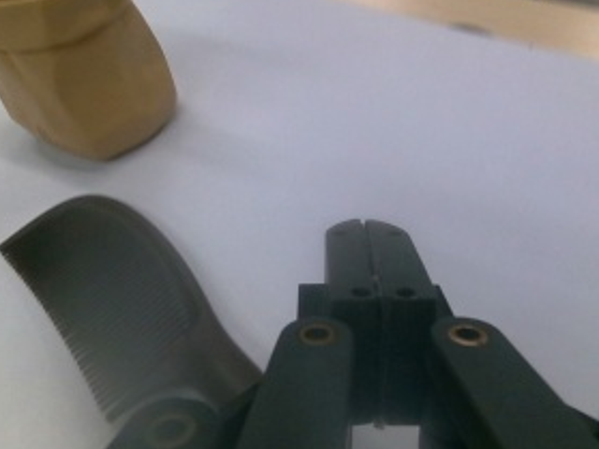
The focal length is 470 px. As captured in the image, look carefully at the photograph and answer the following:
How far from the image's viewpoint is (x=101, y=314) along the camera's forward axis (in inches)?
6.86

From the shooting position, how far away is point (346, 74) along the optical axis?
26.5cm

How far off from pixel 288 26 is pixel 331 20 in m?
0.028

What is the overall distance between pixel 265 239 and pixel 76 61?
0.108 m

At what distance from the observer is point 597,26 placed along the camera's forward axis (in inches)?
12.31

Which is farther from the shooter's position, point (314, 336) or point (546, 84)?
point (546, 84)

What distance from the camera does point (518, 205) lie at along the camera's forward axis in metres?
0.196

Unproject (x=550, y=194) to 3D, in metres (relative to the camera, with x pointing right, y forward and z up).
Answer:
(0.110, 0.198, 0.013)

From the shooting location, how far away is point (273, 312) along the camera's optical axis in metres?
0.175

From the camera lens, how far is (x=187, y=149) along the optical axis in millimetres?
236

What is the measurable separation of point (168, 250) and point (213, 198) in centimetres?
3.7

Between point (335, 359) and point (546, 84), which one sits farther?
point (546, 84)

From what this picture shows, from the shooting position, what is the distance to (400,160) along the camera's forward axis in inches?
8.63

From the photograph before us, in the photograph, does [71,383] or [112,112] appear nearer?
[71,383]

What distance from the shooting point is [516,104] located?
0.778 ft

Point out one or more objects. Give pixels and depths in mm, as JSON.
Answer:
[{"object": "cup", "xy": [65, 63], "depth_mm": 197}]

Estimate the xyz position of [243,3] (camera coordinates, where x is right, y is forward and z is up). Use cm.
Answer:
(-3.9, 32.9, 15.5)

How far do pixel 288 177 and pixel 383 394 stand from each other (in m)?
0.149
